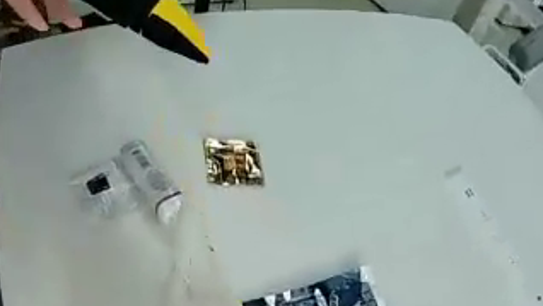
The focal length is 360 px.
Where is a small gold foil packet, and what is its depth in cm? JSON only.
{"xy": [234, 164], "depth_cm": 40.5}
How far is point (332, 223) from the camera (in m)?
0.378
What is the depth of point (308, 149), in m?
0.437
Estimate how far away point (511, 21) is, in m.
2.344
